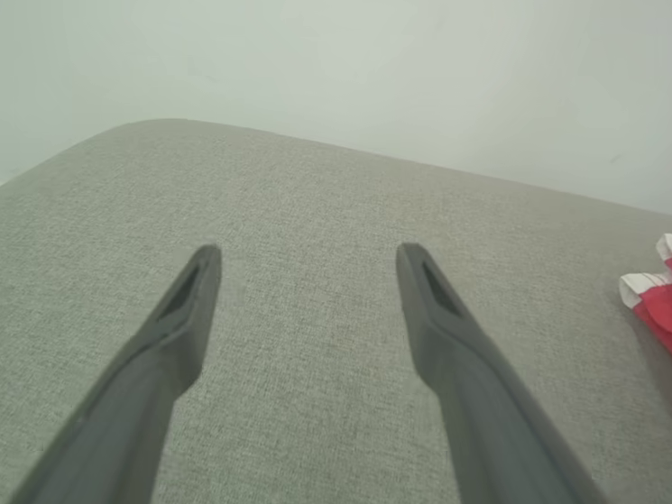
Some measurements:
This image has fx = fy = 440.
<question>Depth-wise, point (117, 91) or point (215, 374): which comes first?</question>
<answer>point (215, 374)</answer>
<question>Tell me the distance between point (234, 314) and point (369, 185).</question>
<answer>roughly 7.7 inches</answer>
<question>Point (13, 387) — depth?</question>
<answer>roughly 7.6 inches</answer>
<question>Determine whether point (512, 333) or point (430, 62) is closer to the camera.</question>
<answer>point (512, 333)</answer>
